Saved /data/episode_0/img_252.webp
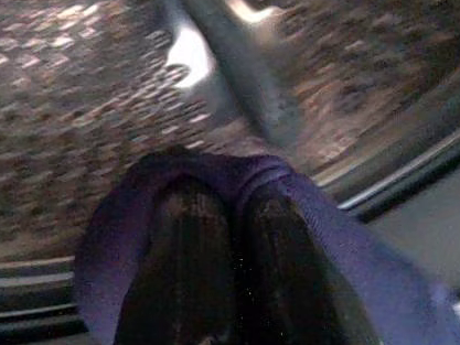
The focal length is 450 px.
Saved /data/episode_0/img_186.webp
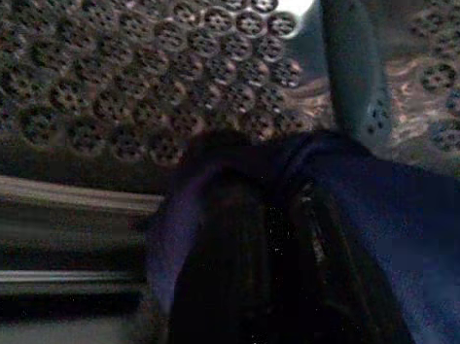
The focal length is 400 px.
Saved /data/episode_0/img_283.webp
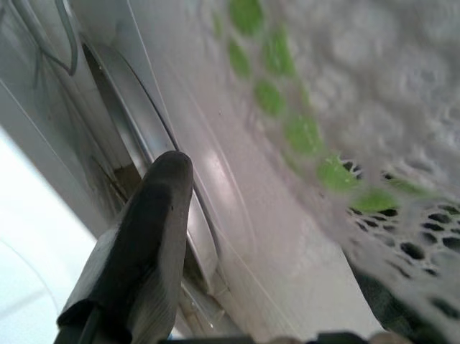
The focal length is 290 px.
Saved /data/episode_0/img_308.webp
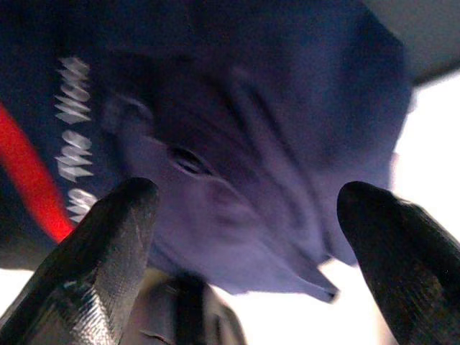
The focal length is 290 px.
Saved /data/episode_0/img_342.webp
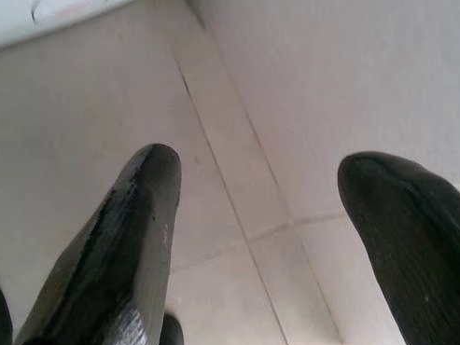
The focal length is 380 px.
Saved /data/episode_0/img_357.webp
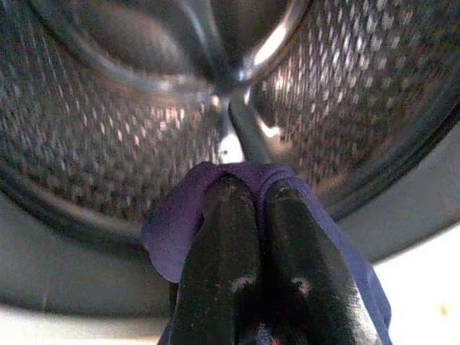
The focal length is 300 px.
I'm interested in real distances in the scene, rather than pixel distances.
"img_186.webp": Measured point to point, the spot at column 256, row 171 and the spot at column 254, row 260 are 3.2 cm apart.
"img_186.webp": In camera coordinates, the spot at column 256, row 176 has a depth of 9.1 cm.
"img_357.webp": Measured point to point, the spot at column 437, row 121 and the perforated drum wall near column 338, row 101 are 12.1 cm apart.
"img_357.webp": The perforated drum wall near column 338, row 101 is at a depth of 36.3 cm.
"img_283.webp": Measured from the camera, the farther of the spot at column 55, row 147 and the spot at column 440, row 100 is the spot at column 55, row 147.
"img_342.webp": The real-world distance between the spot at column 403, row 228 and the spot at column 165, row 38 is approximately 70.2 cm.
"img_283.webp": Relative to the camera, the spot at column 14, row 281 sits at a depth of 24.2 cm.
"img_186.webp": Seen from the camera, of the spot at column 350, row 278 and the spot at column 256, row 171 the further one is the spot at column 256, row 171.
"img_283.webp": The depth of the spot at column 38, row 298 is 26.4 cm.
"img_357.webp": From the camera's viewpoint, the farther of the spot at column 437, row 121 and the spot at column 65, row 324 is the spot at column 437, row 121.
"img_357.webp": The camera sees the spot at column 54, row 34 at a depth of 38.2 cm.
